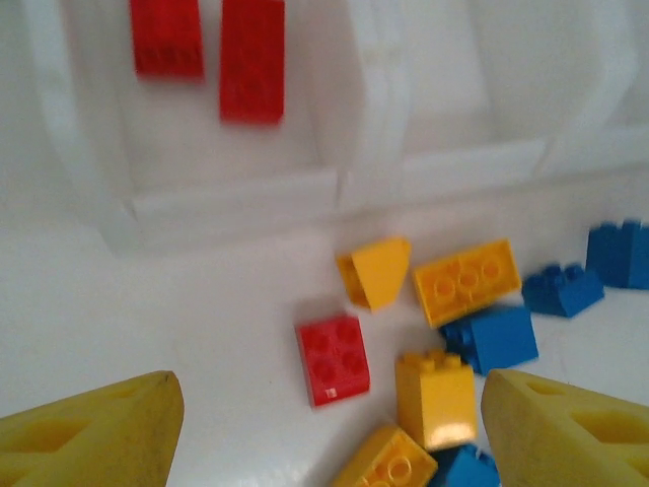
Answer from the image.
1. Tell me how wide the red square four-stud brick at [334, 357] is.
It's about 3.3 centimetres across.
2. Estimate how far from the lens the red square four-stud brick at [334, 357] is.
Its depth is about 20.6 centimetres.
